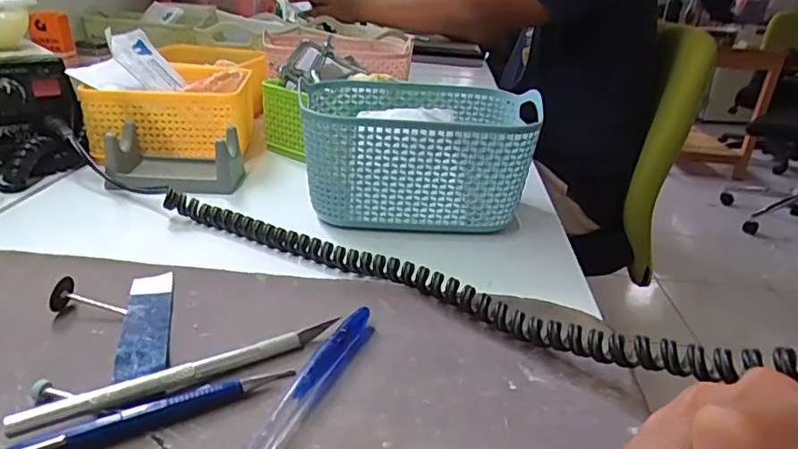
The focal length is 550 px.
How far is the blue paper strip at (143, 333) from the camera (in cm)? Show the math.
Opposite edges: (147, 276), (140, 376)
Real size across the view ≈ 4.9 cm
Size in pixels = √((147 − 140)² + (376 − 276)²) = 100 px
Distance from the camera = focal length × real size / size in pixels = 550 × 4.9 / 100 = 26.9 cm
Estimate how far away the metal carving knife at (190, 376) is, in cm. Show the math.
Opposite edges: (4, 428), (320, 334)
Real size across the view ≈ 14.1 cm
Size in pixels = √((320 − 4)² + (428 − 334)²) = 330 px
Distance from the camera = focal length × real size / size in pixels = 550 × 14.1 / 330 = 23.5 cm
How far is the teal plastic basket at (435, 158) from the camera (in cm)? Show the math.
Opposite edges: (303, 148), (532, 160)
Real size across the view ≈ 17.3 cm
Size in pixels = √((532 − 303)² + (160 − 148)²) = 229 px
Distance from the camera = focal length × real size / size in pixels = 550 × 17.3 / 229 = 41.6 cm
